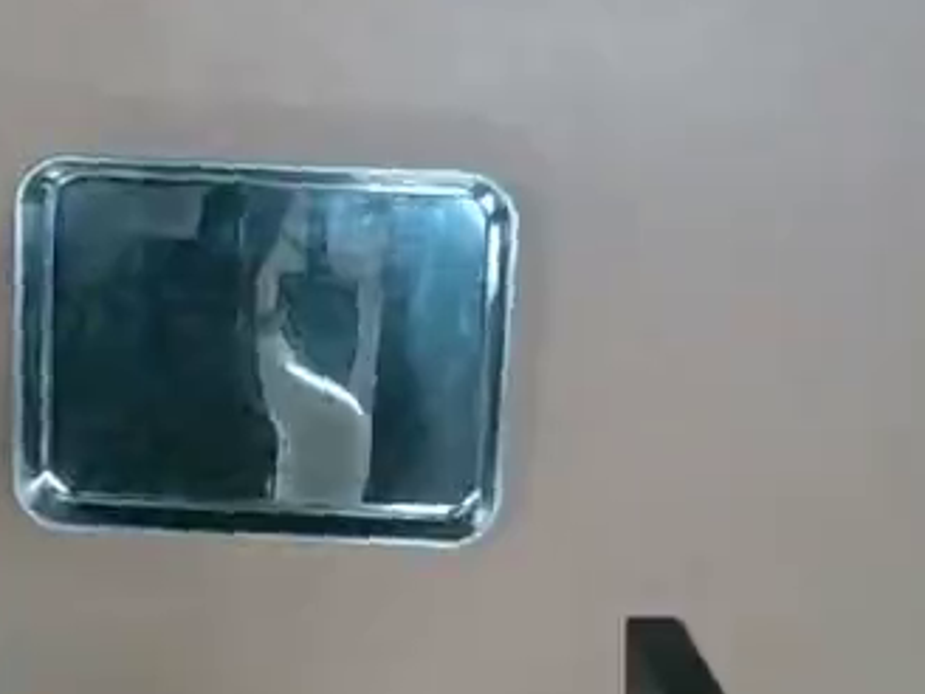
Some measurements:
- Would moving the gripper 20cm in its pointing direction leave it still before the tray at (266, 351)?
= Yes.
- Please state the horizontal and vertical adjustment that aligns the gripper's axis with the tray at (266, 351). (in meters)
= left 0.051, down 0.054
